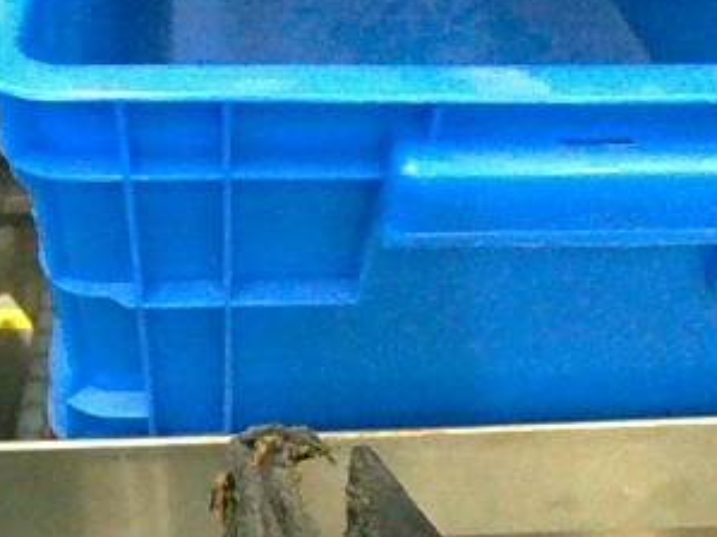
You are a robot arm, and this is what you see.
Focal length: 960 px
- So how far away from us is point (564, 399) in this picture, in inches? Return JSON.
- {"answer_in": 13.8}
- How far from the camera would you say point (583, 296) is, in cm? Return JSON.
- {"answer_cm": 30.5}
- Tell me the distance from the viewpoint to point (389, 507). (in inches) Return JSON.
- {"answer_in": 3.4}
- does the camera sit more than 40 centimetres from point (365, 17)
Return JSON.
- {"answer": true}
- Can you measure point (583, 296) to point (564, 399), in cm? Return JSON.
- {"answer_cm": 5.9}
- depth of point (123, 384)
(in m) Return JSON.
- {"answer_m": 0.321}
